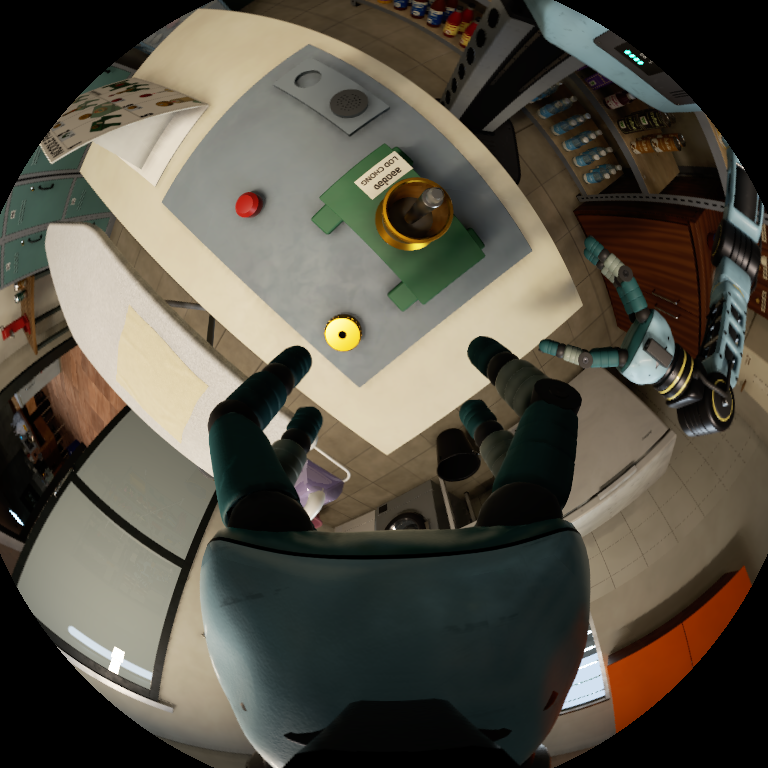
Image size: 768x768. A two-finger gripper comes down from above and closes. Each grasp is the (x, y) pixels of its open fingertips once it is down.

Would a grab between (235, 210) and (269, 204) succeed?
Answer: Yes

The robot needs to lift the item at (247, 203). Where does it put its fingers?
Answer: [[246, 224], [258, 188]]

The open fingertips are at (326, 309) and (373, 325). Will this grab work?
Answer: No

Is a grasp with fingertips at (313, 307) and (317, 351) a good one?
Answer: No

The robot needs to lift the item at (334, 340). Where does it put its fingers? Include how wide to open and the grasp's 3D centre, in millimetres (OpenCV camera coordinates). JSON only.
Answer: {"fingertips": [[321, 321], [366, 339]], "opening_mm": 81, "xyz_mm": [-66, -87, 406]}

